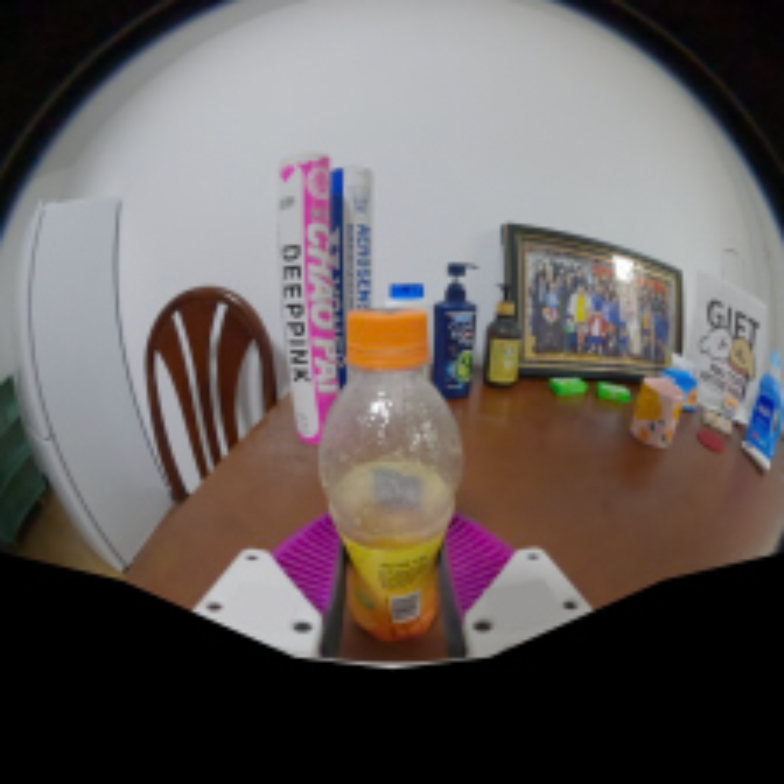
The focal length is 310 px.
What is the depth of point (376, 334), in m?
0.097
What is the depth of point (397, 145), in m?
0.559
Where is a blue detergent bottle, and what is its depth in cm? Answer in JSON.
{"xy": [456, 316], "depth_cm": 49.9}
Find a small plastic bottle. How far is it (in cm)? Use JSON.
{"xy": [390, 449], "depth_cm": 10.1}
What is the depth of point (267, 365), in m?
0.652
